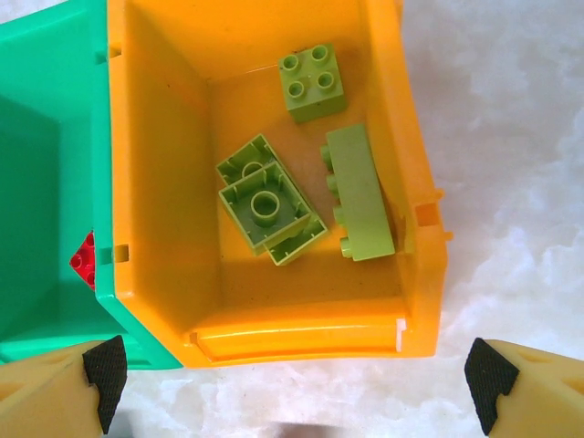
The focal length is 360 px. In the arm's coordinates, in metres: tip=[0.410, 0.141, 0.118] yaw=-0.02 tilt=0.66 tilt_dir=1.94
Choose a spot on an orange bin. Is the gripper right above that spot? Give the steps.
Orange bin: pixel (275, 338)
Where the gripper would land: (334, 327)
Offset right in the picture ≈ -0.027 m
Offset up in the picture ≈ -0.007 m
Picture right, in the arm's axes = (cos(yaw), sin(yaw)) = (cos(-0.02), sin(-0.02)) = (1.000, -0.020)
Picture up, in the arm's axes = (-sin(yaw), cos(yaw)) = (0.020, 1.000)
Move = offset right * picture right + offset up * picture up = -0.027 * (1.000, -0.020) + (-0.007) * (0.020, 1.000) = (-0.027, -0.006) m
New position = tip + move = (0.410, 0.141) + (-0.027, -0.006) = (0.383, 0.135) m
Length of the move = sqrt((-0.027)^2 + (-0.006)^2) = 0.028 m
Lined up (within 0.02 m)? 0.028 >= 0.02, so no
